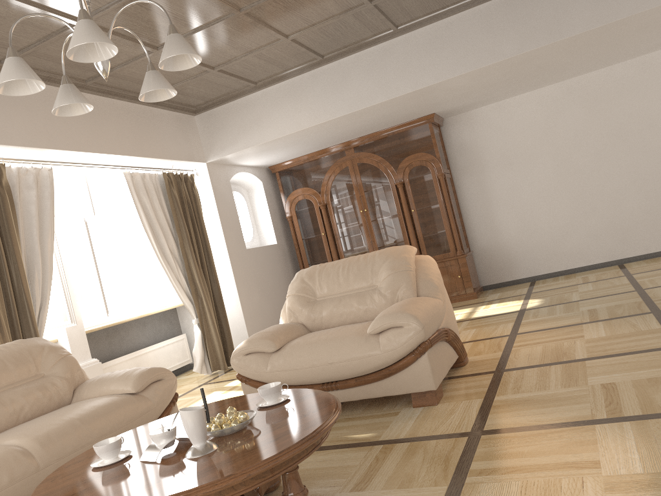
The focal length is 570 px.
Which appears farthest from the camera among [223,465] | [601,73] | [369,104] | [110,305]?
[601,73]

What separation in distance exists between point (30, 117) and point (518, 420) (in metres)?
4.12

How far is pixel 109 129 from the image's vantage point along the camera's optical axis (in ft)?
17.2

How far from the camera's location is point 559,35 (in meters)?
5.06

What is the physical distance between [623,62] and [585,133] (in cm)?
87

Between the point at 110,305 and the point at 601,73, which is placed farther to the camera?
the point at 601,73

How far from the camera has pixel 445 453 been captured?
2475 millimetres

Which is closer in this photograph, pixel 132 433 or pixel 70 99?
pixel 70 99

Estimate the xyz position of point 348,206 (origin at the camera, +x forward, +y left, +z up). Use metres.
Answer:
(7.49, -0.23, 0.54)

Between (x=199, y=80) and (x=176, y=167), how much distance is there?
3.94 feet

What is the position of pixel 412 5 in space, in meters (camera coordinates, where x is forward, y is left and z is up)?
(5.04, -0.72, 2.13)

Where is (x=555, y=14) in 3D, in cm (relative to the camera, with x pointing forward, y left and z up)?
(506, -199, 206)

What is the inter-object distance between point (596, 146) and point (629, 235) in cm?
112

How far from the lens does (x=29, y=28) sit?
12.6ft

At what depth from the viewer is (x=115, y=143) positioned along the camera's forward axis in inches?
208

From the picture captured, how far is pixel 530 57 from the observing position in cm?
542

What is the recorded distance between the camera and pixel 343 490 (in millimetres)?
2354

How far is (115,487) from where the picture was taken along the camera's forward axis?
6.06 feet

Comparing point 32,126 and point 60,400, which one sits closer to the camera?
point 60,400

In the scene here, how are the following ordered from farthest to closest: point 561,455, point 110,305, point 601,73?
point 601,73 > point 110,305 > point 561,455

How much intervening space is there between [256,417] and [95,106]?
3912 millimetres

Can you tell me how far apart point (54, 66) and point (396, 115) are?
3544 millimetres

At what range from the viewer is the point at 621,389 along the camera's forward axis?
2727 mm
